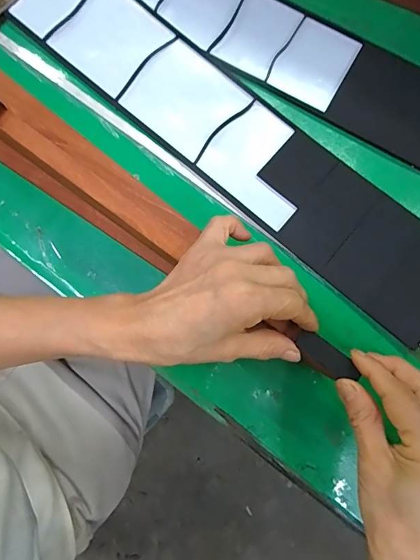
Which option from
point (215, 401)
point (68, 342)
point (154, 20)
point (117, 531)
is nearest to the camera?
point (68, 342)

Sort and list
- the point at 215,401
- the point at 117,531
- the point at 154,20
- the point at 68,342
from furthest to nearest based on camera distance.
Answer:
the point at 117,531, the point at 154,20, the point at 215,401, the point at 68,342

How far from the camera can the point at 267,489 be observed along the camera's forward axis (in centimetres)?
97.9

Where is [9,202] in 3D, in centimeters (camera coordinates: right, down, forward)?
(-18.2, -7.1, 35.2)

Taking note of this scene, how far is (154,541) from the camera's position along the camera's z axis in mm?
955

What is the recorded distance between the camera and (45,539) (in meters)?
0.364

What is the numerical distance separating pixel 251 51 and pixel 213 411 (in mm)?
337

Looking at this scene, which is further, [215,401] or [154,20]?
[154,20]

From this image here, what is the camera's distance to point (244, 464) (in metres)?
0.972

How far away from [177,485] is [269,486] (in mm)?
215

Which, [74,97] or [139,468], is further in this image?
[139,468]

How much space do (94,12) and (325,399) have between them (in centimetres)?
42.0

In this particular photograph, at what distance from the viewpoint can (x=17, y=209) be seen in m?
0.352

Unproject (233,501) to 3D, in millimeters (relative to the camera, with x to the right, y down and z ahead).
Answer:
(53, 505, 970)

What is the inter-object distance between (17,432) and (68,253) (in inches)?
6.96

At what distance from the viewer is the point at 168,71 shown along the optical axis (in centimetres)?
36.9

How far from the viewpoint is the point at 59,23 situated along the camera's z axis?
371mm

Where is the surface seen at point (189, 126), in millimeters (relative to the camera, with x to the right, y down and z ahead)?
(-19, -145, 365)

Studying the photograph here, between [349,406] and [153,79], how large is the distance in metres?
0.325

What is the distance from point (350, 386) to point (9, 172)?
329mm

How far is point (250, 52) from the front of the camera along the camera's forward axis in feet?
1.241

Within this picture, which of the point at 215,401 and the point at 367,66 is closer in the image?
the point at 215,401

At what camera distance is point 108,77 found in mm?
363
